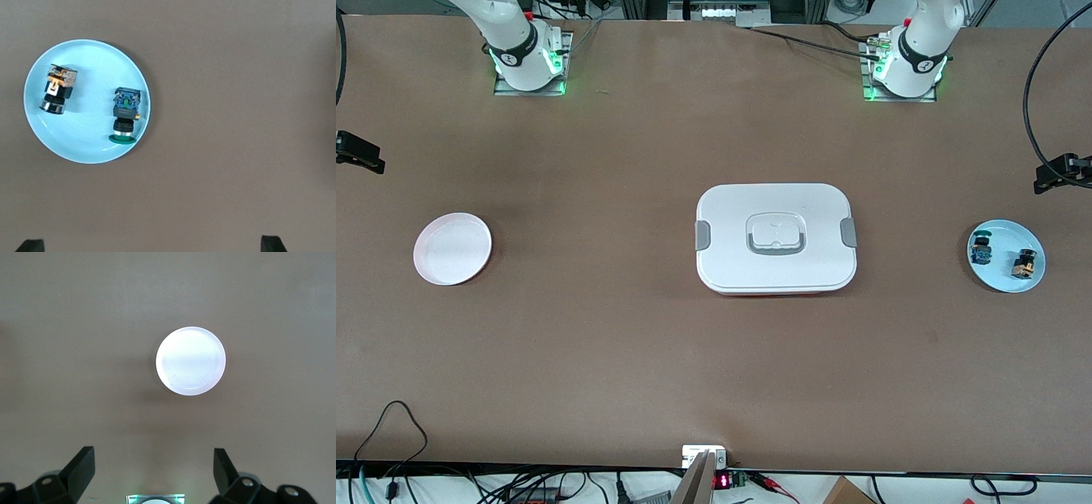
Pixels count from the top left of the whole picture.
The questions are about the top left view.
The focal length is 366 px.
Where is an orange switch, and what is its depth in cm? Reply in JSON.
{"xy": [59, 90], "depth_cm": 50.1}
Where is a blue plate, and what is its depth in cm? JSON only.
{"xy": [88, 125], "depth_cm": 54.6}
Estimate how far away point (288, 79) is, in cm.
52.4
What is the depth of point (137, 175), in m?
0.566
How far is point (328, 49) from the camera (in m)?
0.512
